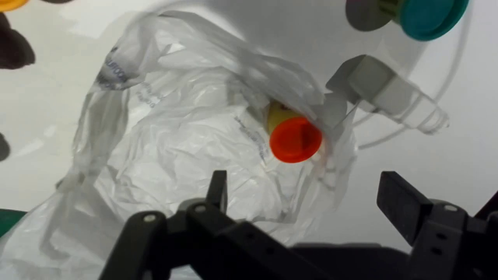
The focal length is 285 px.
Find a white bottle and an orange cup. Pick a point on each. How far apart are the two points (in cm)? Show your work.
White bottle: pixel (394, 95), depth: about 25.7 cm
Orange cup: pixel (291, 134), depth: about 27.4 cm
Offset across the image: about 9.7 cm
Depth offset = 27.4 - 25.7 = 1.7 cm
Straight-line distance = sqrt(offset across the image^2 + depth offset^2) = sqrt(9.7^2 + 1.7^2) = 9.8 cm
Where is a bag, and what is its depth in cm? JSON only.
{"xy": [186, 151], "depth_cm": 32.0}
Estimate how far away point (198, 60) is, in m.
0.258
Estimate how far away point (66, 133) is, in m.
0.290
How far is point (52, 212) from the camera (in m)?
0.240
